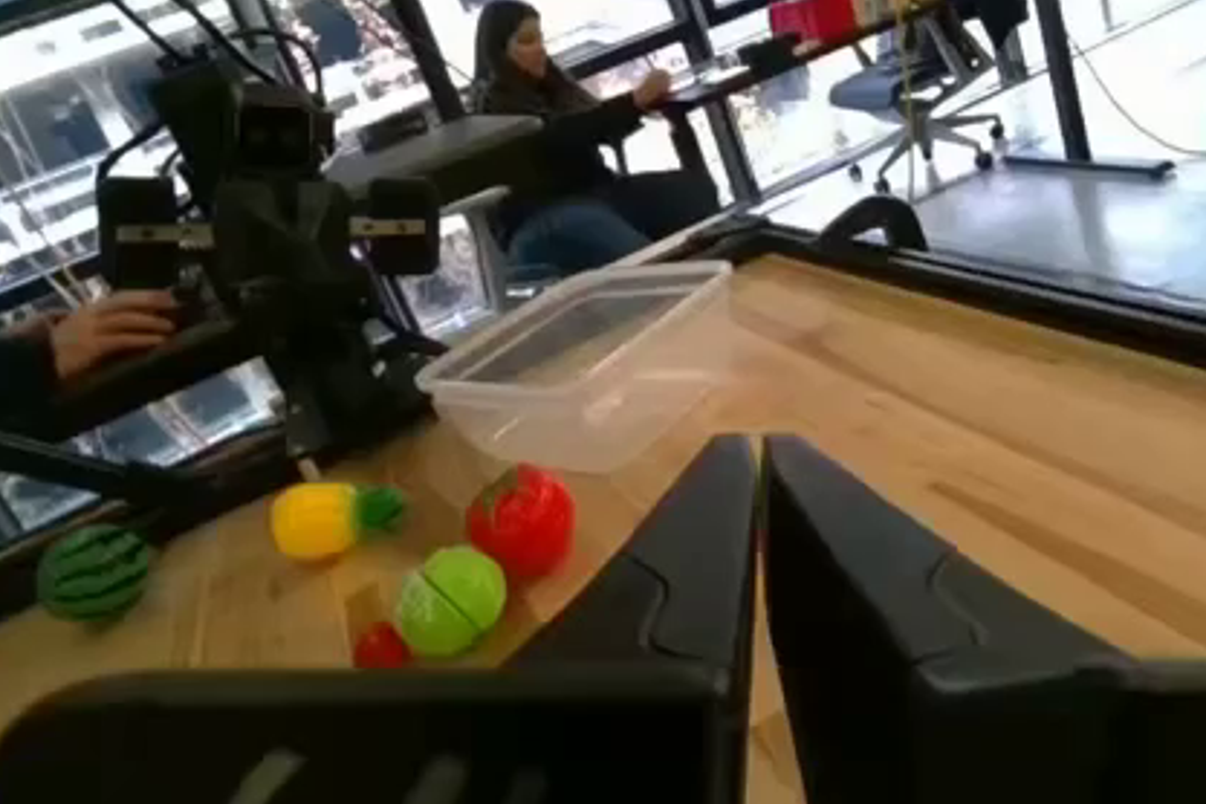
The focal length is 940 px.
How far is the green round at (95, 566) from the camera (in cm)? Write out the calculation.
Actual size ≈ 6.3 cm
Opposite edges: (95, 524), (95, 620)
Apparent size = 620 − 524 = 96 px
Distance from the camera = focal length × actual size / apparent size = 940 × 6.3 / 96 = 61.7 cm
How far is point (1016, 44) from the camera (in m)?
3.64
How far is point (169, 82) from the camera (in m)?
0.58
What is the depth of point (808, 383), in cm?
56.4
